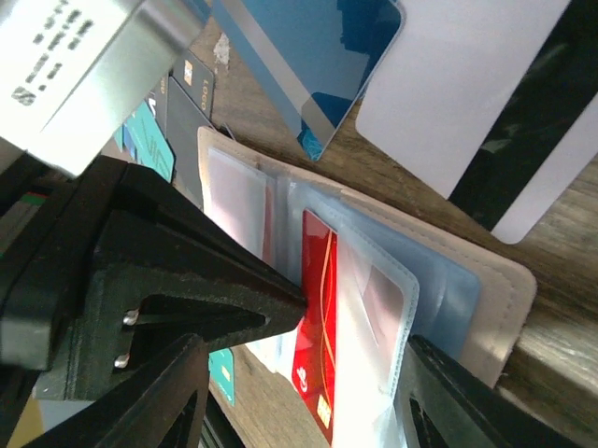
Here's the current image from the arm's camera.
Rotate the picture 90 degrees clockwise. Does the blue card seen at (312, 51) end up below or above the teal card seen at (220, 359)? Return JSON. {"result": "below"}
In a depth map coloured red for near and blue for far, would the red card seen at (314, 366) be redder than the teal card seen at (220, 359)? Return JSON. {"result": "yes"}
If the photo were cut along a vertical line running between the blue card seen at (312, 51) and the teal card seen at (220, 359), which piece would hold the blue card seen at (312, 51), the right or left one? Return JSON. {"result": "right"}
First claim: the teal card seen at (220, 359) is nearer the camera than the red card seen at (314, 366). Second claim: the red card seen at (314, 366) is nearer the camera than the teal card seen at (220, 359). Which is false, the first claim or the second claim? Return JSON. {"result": "the first claim"}
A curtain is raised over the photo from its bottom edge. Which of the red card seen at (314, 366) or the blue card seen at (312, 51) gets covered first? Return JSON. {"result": "the red card"}
